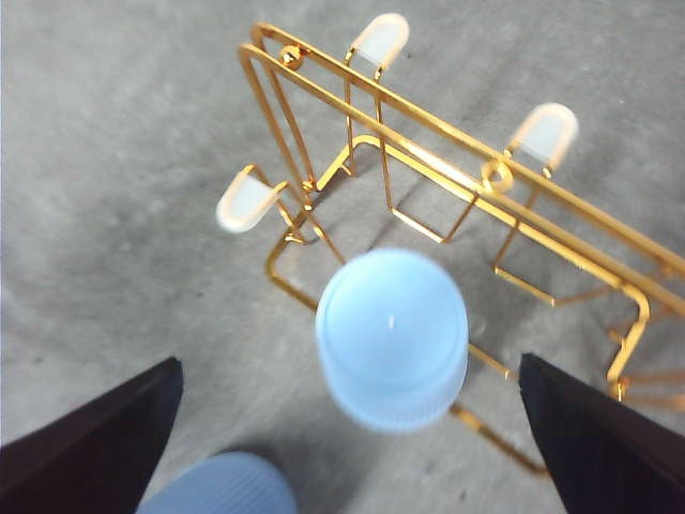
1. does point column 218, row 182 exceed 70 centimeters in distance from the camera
no
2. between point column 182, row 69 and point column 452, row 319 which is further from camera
point column 182, row 69
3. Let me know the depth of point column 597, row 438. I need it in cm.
about 9 centimeters
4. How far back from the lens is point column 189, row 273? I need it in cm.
about 35 centimeters
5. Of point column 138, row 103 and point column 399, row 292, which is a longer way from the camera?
point column 138, row 103
